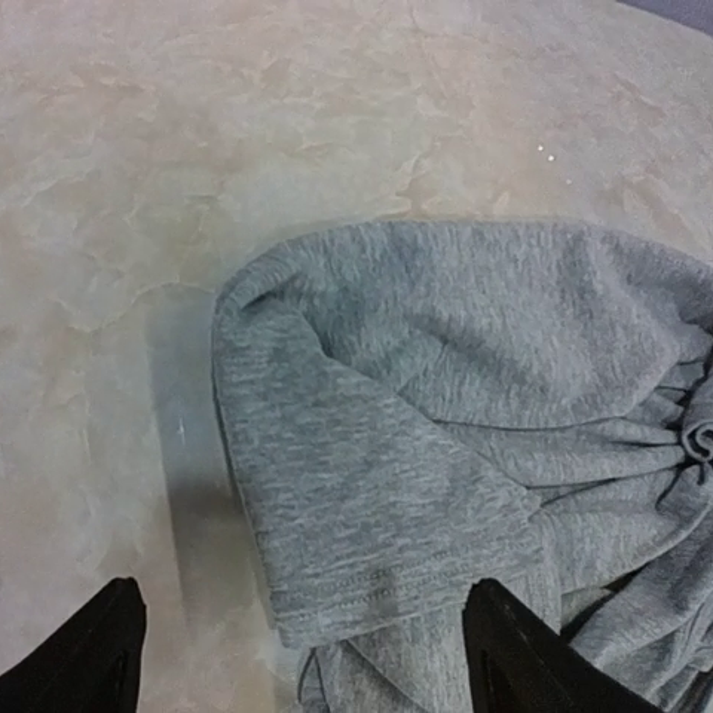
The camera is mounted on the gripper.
The forward offset of the grey cloth near (535, 407) from the gripper's fingertips along the gripper's pointing direction is 11.2 cm.
Laterally, the grey cloth near (535, 407) lies away from the gripper tips by 10.0 cm to the right.
